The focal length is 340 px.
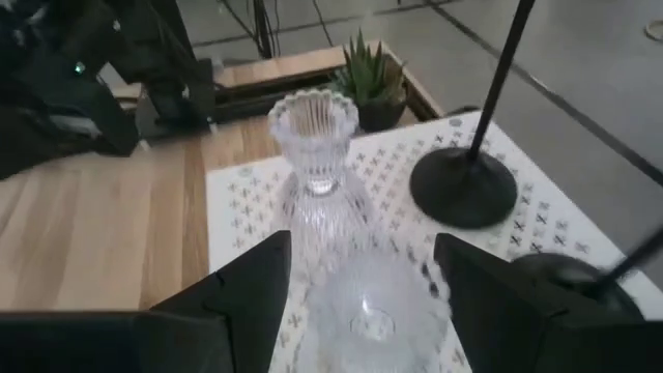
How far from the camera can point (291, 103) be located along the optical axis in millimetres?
148

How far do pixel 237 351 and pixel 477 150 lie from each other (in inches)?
6.97

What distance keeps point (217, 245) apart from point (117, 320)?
18.1cm

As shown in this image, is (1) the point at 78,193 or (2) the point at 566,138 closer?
(1) the point at 78,193

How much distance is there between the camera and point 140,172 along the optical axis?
47.7 cm

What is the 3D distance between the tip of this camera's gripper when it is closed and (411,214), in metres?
0.113

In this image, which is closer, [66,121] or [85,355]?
[85,355]

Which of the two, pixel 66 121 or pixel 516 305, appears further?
pixel 66 121

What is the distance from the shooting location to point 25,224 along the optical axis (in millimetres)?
427

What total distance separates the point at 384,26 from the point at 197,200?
101.69 inches

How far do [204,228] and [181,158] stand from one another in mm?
143

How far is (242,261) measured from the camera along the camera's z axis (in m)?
0.082

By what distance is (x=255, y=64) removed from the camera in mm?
646

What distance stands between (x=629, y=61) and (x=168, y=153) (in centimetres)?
270.8

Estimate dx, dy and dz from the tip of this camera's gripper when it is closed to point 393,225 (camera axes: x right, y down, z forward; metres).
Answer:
(0.028, 0.005, 0.101)

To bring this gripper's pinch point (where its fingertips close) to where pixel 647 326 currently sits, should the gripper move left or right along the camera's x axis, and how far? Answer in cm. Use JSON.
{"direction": "right", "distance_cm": 2.9}

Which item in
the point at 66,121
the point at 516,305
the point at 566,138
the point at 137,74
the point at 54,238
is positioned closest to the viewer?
the point at 516,305

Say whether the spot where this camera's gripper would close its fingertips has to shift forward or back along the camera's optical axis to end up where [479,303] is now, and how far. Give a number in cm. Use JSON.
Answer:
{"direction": "back", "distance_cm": 3.0}

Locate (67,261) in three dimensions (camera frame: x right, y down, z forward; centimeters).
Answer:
(-30.4, 8.5, 38.5)

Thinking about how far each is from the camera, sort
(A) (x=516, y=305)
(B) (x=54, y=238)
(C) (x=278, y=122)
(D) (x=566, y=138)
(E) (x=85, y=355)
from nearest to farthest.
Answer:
1. (E) (x=85, y=355)
2. (A) (x=516, y=305)
3. (C) (x=278, y=122)
4. (B) (x=54, y=238)
5. (D) (x=566, y=138)

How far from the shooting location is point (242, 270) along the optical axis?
3.00 inches

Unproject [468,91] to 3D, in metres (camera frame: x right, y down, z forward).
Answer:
(0.811, -0.569, 1.993)

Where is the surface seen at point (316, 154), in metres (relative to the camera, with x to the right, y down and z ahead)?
(-0.006, -0.014, 0.140)

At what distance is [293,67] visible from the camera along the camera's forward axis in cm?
62.5

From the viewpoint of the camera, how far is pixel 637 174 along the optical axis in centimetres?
149.4

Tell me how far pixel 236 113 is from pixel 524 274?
0.523 metres

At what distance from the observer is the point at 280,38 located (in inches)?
101.96
